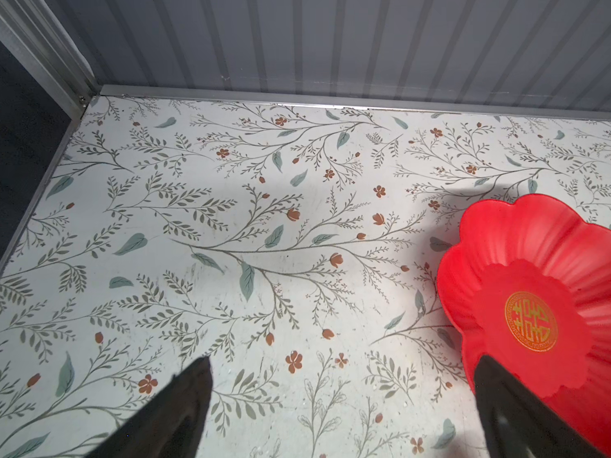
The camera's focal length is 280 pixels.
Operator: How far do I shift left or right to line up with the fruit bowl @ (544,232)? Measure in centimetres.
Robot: 24.7 centimeters right
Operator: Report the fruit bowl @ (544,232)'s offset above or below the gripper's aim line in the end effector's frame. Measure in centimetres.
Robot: 7.8 centimeters down
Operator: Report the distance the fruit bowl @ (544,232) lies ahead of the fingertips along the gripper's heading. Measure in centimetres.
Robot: 22.2 centimeters
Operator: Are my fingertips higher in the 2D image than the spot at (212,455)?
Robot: yes
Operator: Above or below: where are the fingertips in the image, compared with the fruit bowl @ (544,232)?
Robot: below
